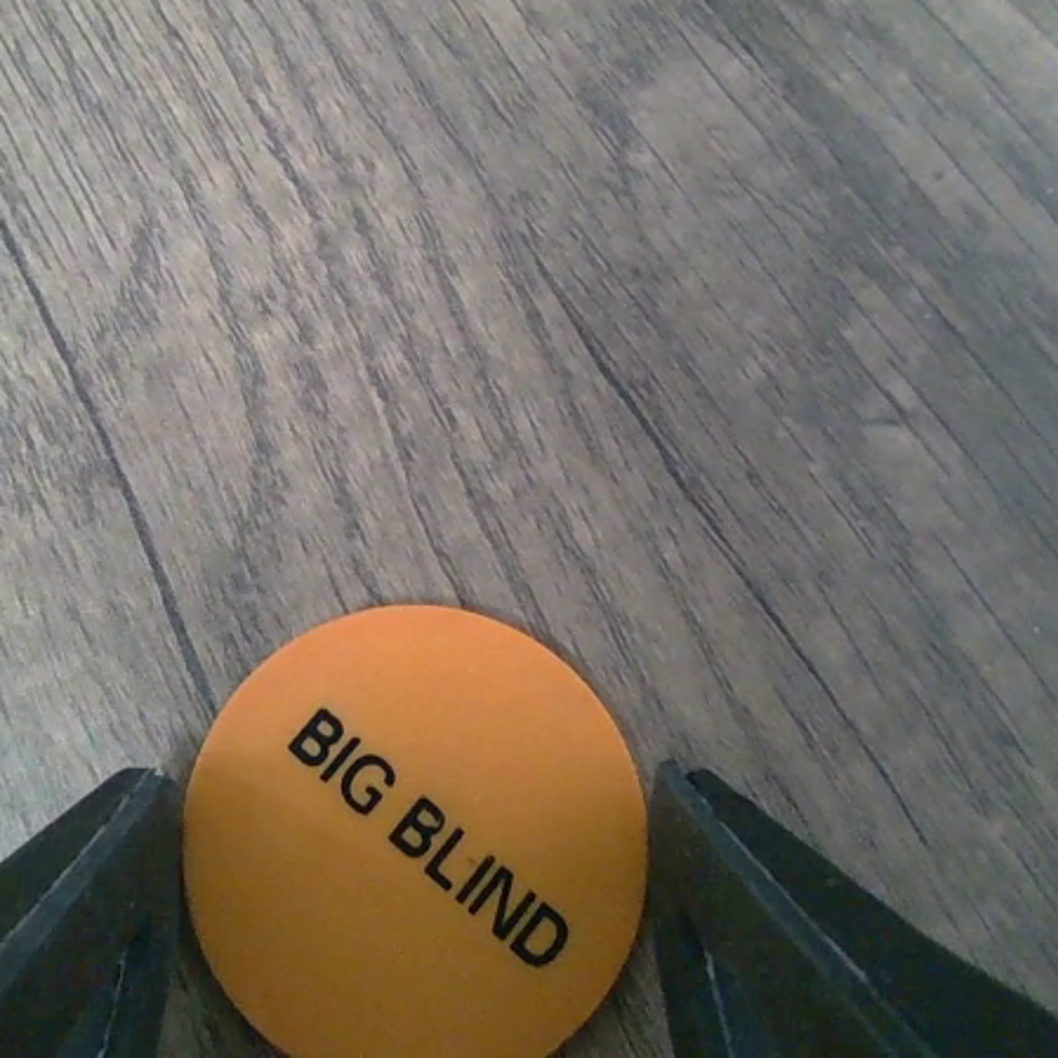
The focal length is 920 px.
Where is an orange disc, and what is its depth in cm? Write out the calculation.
Position in the image: (415, 840)
Endpoints: (184, 831), (644, 831)
Span in pixels = 644 - 184 = 460 px
True span ≈ 4.7 cm
Depth = focal length * true span / span in pixels = 920 * 4.7 / 460 = 9.4 cm
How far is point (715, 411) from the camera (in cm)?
11.1
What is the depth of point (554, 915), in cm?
9.1
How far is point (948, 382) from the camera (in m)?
0.112
